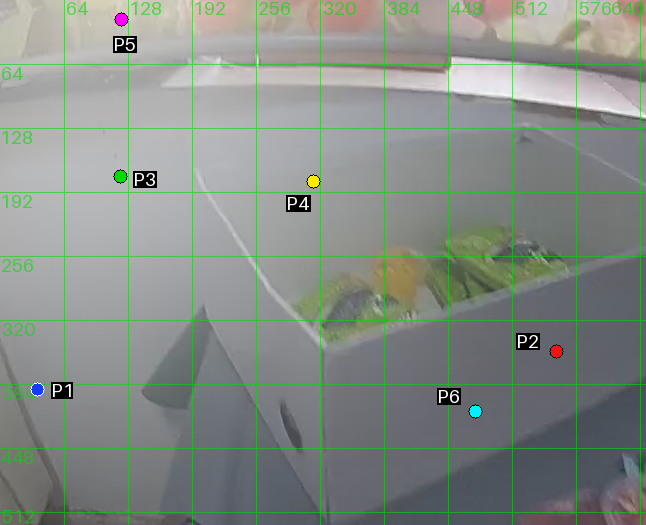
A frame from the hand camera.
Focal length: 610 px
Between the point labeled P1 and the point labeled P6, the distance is 683 millimeters.
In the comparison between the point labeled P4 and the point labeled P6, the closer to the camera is the point labeled P6.
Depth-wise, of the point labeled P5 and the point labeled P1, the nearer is the point labeled P5.
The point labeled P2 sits 308 millimeters from the camera.
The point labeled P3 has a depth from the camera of 606 millimeters.
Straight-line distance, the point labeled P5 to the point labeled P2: 440 millimeters.
